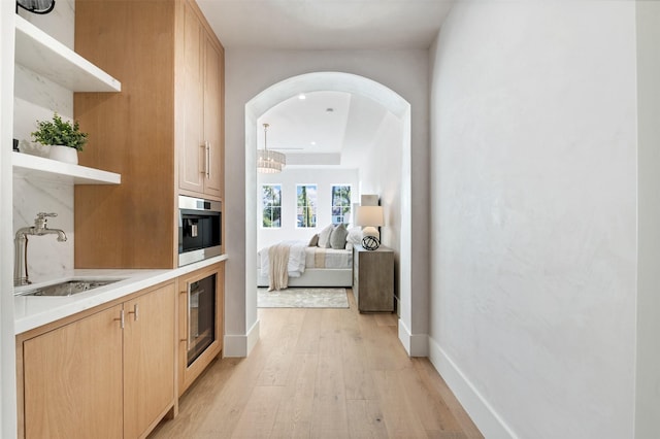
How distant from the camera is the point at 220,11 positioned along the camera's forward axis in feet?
7.49

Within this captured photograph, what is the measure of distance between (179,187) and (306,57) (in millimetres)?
1627

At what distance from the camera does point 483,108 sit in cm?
175

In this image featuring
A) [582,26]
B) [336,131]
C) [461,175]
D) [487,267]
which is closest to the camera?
[582,26]

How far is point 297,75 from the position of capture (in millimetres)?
2777

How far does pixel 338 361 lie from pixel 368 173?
4.94m

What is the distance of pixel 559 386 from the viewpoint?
1.15 metres

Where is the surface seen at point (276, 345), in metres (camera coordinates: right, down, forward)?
(-0.49, 1.16, 2.96)

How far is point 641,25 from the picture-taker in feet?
2.40

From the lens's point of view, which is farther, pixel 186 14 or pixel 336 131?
pixel 336 131

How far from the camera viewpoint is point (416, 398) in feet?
6.87

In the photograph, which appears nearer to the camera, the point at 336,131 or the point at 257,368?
the point at 257,368

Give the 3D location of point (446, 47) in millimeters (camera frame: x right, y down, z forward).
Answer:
(841, -1245, 2340)

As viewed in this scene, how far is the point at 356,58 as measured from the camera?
279cm

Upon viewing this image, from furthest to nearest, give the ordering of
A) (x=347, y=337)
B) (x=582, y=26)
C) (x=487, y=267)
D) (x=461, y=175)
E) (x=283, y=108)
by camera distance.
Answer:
1. (x=283, y=108)
2. (x=347, y=337)
3. (x=461, y=175)
4. (x=487, y=267)
5. (x=582, y=26)

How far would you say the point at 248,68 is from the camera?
2783 mm

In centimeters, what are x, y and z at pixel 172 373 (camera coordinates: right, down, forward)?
(-89, 87, 183)

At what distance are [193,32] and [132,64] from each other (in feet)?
1.68

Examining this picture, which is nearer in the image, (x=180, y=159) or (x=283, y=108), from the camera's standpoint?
(x=180, y=159)

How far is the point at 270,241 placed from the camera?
9.40m

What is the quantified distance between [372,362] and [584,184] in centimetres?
209

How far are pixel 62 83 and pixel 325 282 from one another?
14.2ft

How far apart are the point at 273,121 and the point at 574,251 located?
16.2 feet
